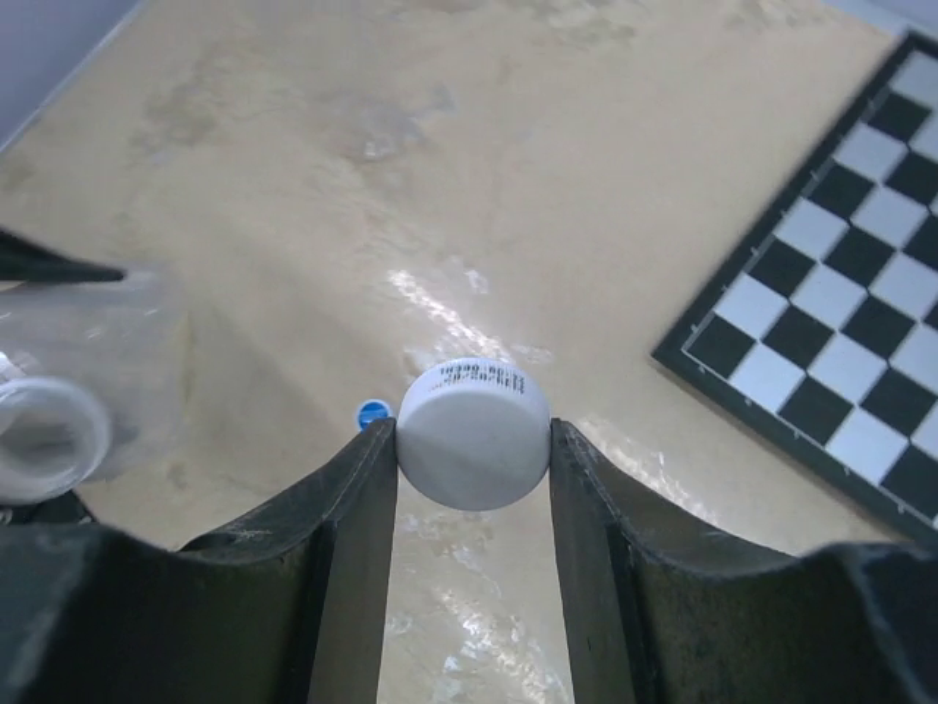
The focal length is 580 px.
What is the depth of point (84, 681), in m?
0.034
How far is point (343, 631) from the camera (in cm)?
7.9
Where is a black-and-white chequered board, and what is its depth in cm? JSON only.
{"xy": [836, 338], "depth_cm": 37.8}
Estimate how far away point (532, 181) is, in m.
0.468
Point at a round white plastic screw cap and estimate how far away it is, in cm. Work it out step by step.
Position in the image: (475, 434)
Edge pixels: (473, 358), (473, 511)
Span in the image = 511 - 358 = 153 px
Real span: about 3.9 cm
Distance = focal length * real span / span in the image = 580 * 3.9 / 153 = 14.8 cm
